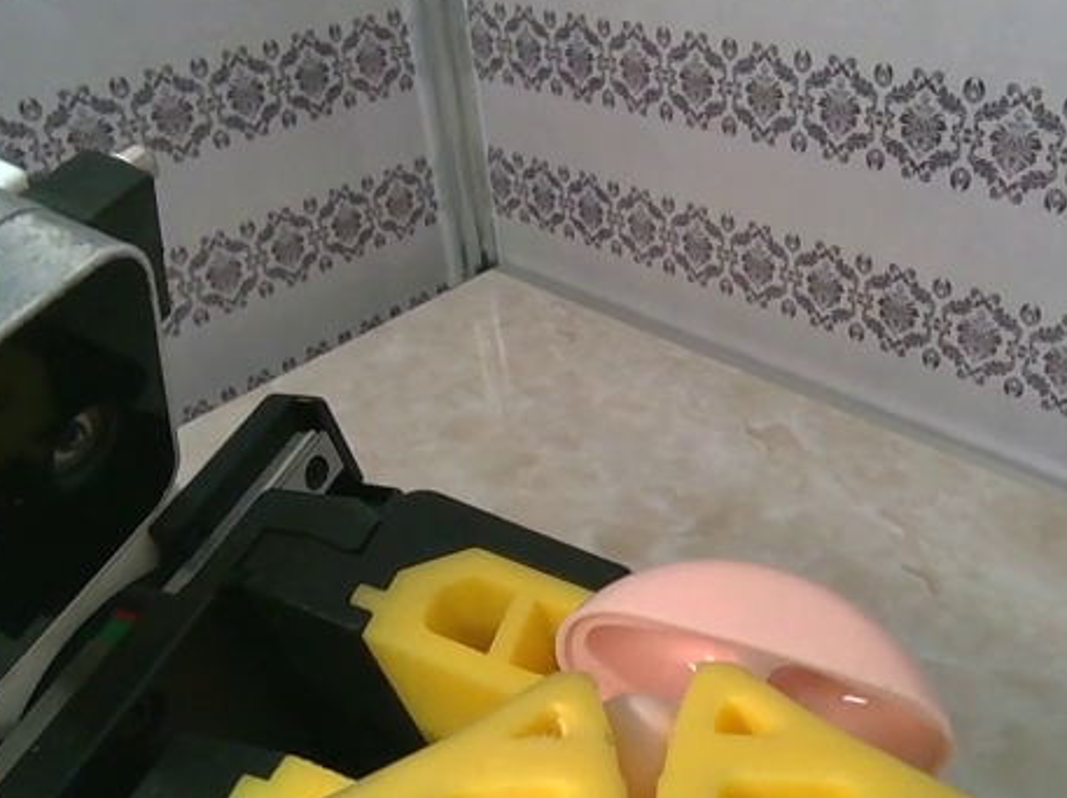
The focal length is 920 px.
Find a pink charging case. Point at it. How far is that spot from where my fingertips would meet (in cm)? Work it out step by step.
Where the fingertips would meet: pixel (646, 732), depth ≈ 9.3 cm
Pink charging case: pixel (643, 633), depth ≈ 11.0 cm
Ahead = object depth - fingertip depth = 11.0 - 9.3 = 1.7 cm
Right of the fingertips ≈ 0.0 cm
Down from the fingertips ≈ -0.6 cm
Total distance = √(ahead² + right² + down²) = √(1.7² + 0.0² + (-0.6)²) = 1.8 cm
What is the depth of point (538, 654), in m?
0.125
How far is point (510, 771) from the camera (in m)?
0.073
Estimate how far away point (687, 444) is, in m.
0.649
